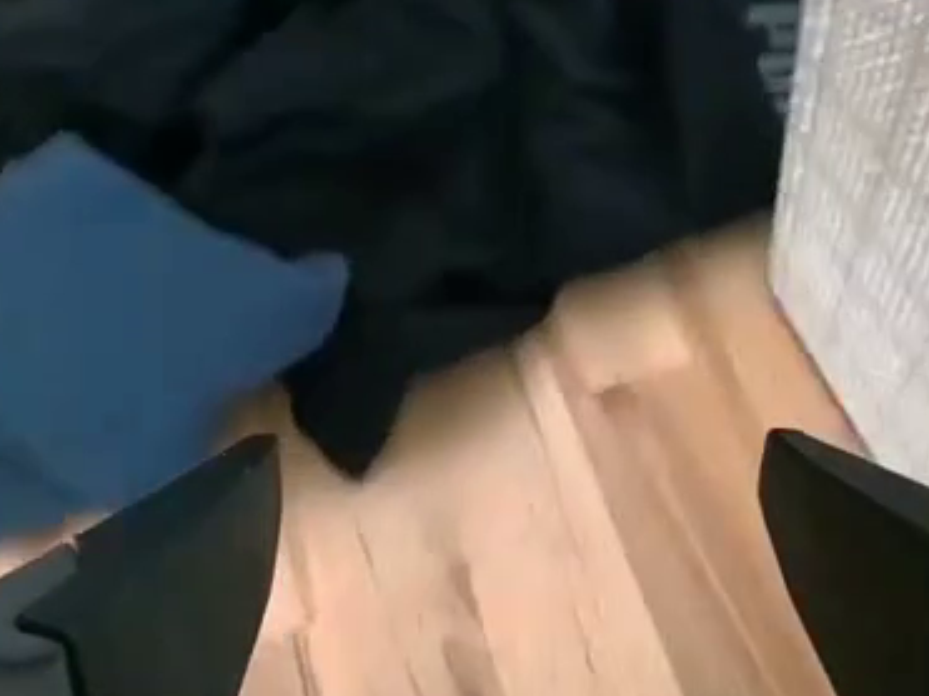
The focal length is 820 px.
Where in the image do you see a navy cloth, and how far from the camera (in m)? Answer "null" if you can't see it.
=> <53, 361>, 0.230 m
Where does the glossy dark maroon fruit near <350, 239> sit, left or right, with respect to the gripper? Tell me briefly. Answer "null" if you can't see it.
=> null
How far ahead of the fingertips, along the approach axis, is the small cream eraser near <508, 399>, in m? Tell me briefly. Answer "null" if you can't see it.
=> null
